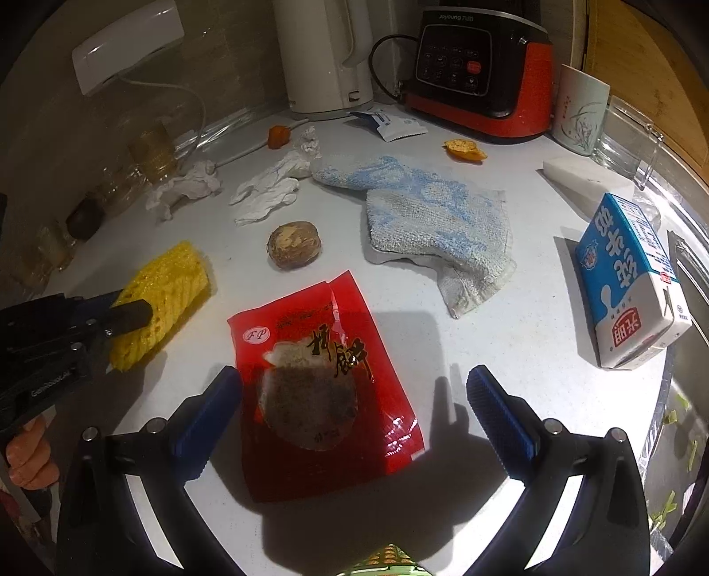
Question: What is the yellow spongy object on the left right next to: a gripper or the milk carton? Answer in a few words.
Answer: a gripper

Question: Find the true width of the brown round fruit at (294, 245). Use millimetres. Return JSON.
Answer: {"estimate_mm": 36}

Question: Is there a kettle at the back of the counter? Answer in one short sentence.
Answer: Yes, a pale kettle stands at the back.

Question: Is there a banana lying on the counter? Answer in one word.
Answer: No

